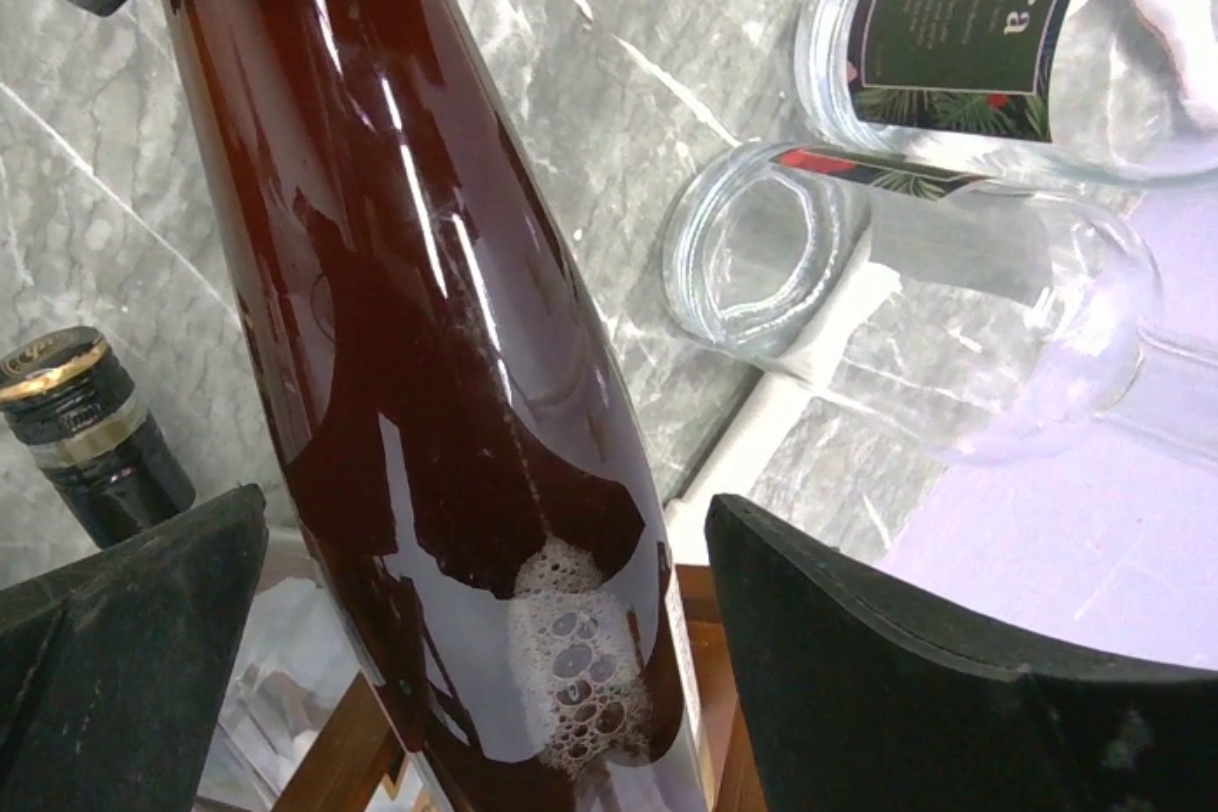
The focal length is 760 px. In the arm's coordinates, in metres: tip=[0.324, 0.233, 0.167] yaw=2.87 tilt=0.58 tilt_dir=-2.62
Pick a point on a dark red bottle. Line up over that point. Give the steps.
Dark red bottle: pixel (442, 388)
Going straight down, the gripper lands at: (479, 510)
Gap right in the image ≈ -0.010 m
Gap up in the image ≈ 0.032 m
Image right, in the arm's axes = (cos(yaw), sin(yaw)) = (cos(2.87), sin(2.87)) = (-0.963, 0.268)
Image up, in the arm's axes = (-sin(yaw), cos(yaw)) = (-0.268, -0.963)
Move = gap right × image right + gap up × image up = -0.010 × (-0.963, 0.268) + 0.032 × (-0.268, -0.963) = (0.001, -0.033) m
New position = tip + move = (0.324, 0.233) + (0.001, -0.033) = (0.325, 0.200) m
Distance to move = √(0.001² + (-0.033)²) = 0.033 m
Lined up to begin with (within 0.02 m)? 0.033 ≥ 0.02, so no
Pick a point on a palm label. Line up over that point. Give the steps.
Palm label: pixel (950, 60)
Going straight down, the gripper lands at: (479, 510)
Gap right in the image ≈ 0.205 m
Gap up in the image ≈ 0.077 m
Image right, in the arm's axes = (cos(yaw), sin(yaw)) = (cos(2.87), sin(2.87)) = (-0.963, 0.268)
Image up, in the arm's axes = (-sin(yaw), cos(yaw)) = (-0.268, -0.963)
Move = gap right × image right + gap up × image up = 0.205 × (-0.963, 0.268) + 0.077 × (-0.268, -0.963) = (-0.218, -0.019) m
New position = tip + move = (0.324, 0.233) + (-0.218, -0.019) = (0.106, 0.214) m
Distance to move = √((-0.218)² + (-0.019)²) = 0.219 m
Lined up to begin with (within 0.02 m)? 0.219 ≥ 0.02, so no
